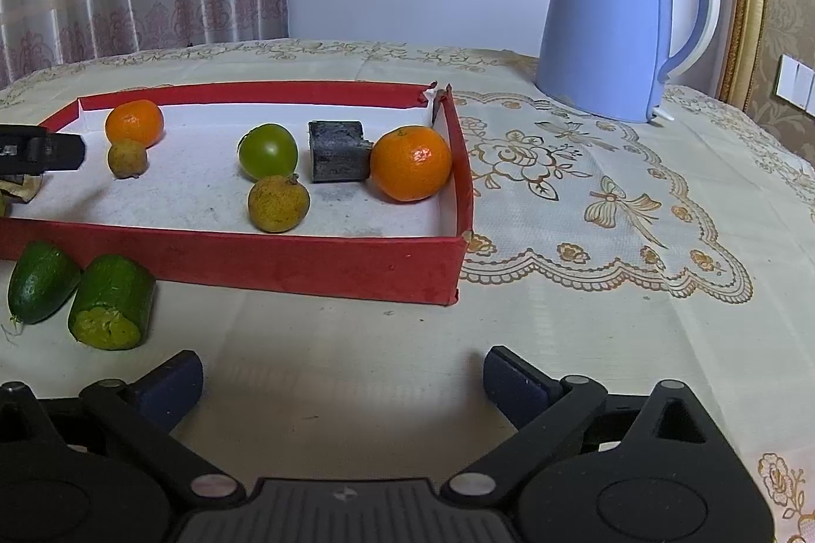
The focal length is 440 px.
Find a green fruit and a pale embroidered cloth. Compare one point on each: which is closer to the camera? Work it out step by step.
Green fruit: at (267, 149), depth ≈ 24.8 cm
Pale embroidered cloth: at (630, 255), depth ≈ 20.8 cm
Depths: 20.8 < 24.8
Answer: pale embroidered cloth
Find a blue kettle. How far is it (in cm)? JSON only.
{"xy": [604, 62], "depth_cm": 36.8}
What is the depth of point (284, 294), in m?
0.190
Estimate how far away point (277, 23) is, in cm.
127.5
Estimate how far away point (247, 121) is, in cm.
33.3
